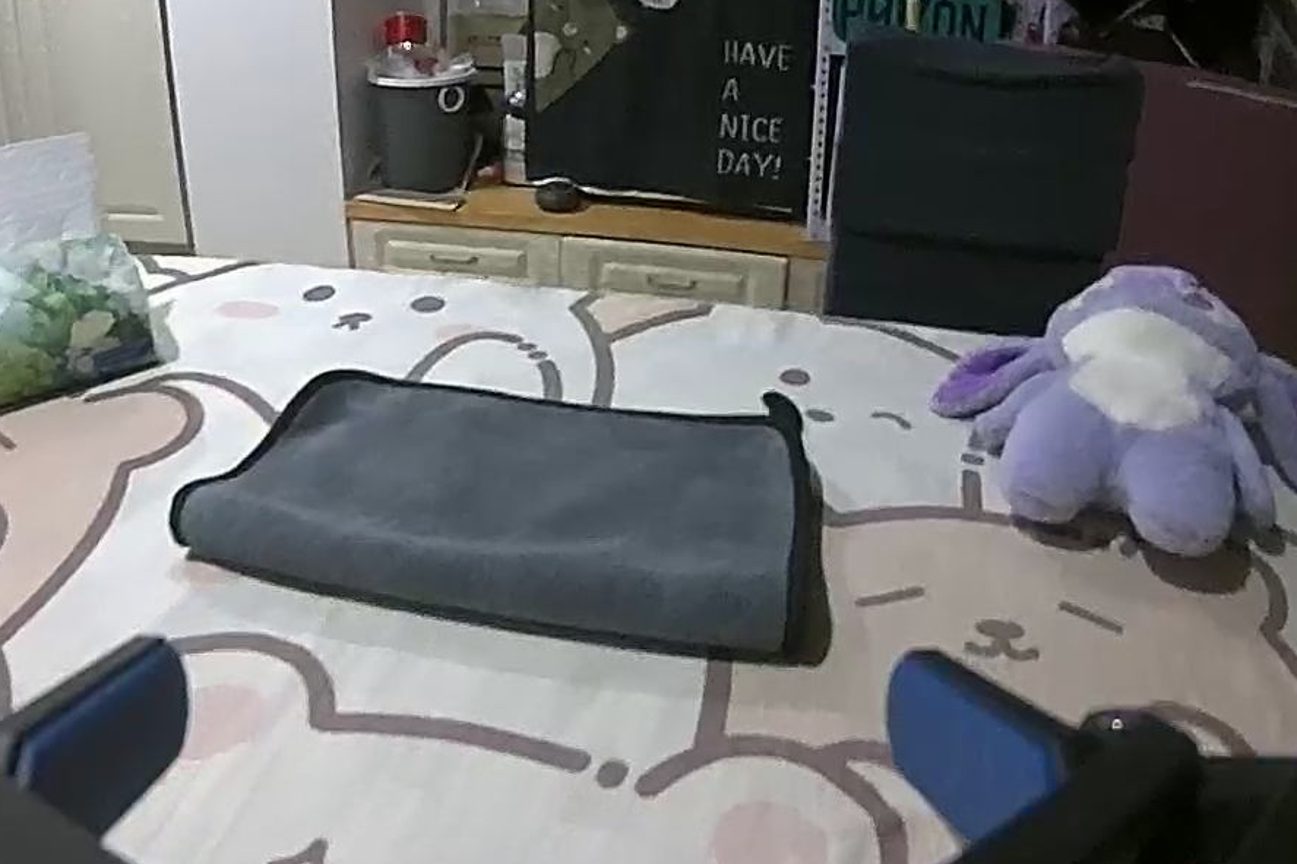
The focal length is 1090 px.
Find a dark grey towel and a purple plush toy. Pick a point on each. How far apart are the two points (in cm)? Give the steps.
Dark grey towel: at (505, 509), depth ≈ 54.2 cm
Purple plush toy: at (1138, 396), depth ≈ 51.8 cm
Offset in the image plane ≈ 34.0 cm
Depth offset = 54.2 - 51.8 = 2.4 cm
Total distance = √(offset in the image plane² + depth offset²) = √(34.0² + 2.4²) = 34.1 cm
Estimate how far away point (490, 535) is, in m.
0.521
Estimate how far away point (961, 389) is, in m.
0.639
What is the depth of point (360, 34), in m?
2.366
